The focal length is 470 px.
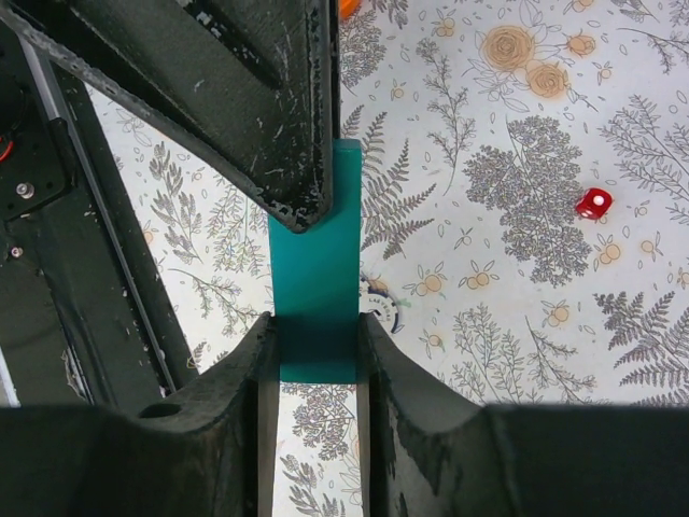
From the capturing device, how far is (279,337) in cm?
13.4

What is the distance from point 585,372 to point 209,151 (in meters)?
0.331

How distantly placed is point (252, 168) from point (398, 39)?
13.11 inches

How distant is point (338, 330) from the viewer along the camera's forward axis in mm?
140

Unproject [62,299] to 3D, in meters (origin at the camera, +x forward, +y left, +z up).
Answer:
(0.380, 0.239, -0.035)

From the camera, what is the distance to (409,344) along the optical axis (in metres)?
0.354

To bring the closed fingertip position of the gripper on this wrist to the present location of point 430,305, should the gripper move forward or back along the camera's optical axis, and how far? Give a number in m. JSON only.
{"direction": "forward", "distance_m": 0.208}

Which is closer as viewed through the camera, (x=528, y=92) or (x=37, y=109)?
(x=528, y=92)

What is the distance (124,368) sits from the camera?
1.210ft

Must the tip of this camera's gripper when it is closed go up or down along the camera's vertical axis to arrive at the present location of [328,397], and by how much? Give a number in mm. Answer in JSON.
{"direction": "down", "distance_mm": 86}

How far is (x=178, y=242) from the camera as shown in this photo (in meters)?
0.381

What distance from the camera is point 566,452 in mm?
32

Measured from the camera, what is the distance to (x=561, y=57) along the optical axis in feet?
1.230

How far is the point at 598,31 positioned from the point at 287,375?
1.253 ft

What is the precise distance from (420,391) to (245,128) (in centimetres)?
6.5

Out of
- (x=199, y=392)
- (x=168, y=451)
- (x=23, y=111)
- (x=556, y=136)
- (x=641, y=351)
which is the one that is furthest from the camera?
(x=23, y=111)

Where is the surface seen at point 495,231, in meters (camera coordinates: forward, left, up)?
(0.361, -0.114, 0.021)

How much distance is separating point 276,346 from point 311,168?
47 mm

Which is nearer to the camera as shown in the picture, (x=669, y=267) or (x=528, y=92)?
(x=669, y=267)

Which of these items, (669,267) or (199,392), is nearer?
(199,392)

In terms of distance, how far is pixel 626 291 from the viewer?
347mm

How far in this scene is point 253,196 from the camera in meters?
0.109

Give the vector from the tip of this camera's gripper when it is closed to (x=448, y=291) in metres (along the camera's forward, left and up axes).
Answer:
(0.209, -0.087, -0.005)

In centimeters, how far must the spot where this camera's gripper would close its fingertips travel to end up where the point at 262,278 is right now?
22.9

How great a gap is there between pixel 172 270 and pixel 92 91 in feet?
0.609

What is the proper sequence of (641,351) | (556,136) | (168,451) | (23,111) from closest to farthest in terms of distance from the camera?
1. (168,451)
2. (641,351)
3. (556,136)
4. (23,111)

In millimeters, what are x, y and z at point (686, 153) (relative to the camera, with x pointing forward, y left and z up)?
(357, -253, 78)
